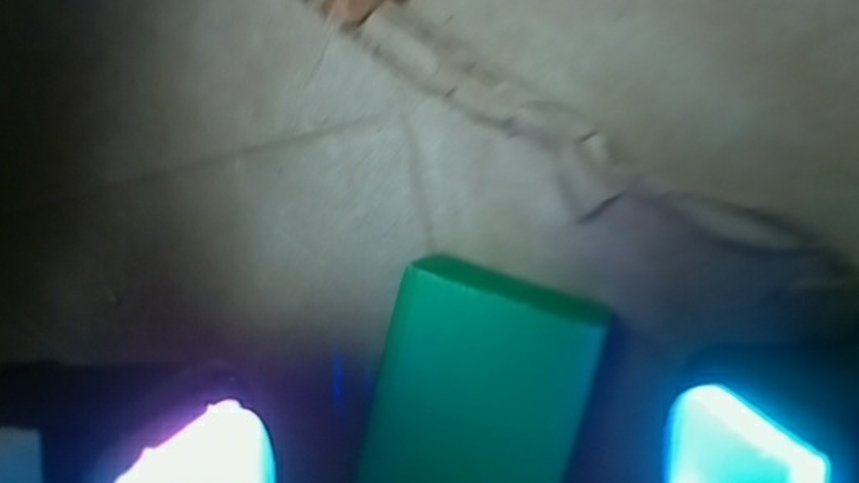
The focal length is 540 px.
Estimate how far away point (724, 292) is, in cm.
9.0
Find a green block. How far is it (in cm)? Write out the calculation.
Location: (481, 415)
Edge pixels: (371, 418), (564, 474)
Size in pixels = √((564 - 371)² + (474 - 418)²) = 201 px
Real size ≈ 3.2 cm
Distance from the camera = focal length · real size / size in pixels = 540 · 3.2 / 201 = 8.6 cm
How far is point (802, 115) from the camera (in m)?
0.088
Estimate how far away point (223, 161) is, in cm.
10.1
